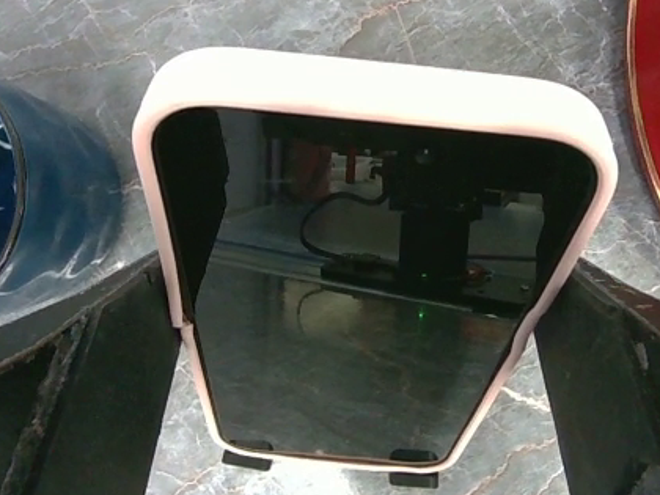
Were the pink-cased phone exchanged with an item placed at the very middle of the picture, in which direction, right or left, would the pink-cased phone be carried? Right
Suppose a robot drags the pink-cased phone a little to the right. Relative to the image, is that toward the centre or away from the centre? Toward the centre
